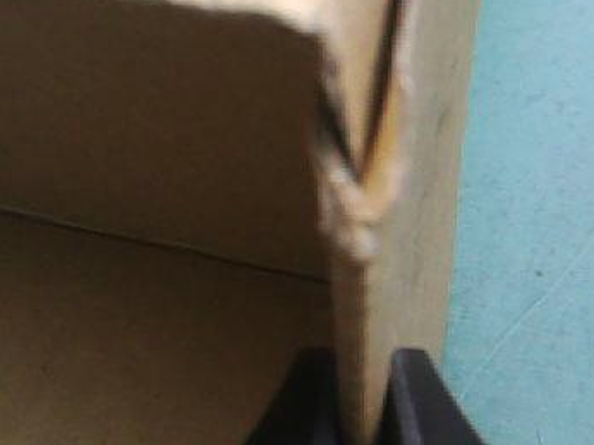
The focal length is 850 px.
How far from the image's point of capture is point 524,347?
253 millimetres

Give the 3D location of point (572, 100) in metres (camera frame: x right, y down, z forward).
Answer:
(0.100, -0.044, 0.302)

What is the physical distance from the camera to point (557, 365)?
9.80 inches

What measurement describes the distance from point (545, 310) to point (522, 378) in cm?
2.4

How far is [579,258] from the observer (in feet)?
0.877

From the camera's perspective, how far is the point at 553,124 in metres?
0.297

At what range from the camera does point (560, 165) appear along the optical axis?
28.7 centimetres

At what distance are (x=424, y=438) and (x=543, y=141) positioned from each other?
220mm

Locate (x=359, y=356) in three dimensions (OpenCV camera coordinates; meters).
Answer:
(0.007, 0.014, 0.090)

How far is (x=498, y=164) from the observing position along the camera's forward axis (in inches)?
11.40

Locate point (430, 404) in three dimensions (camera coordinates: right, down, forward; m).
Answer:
(0.016, 0.022, 0.101)

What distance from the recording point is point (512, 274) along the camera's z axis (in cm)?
26.6

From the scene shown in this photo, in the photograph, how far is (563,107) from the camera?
30.1 centimetres

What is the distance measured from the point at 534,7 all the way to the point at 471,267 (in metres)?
0.122

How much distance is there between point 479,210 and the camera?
0.918 ft
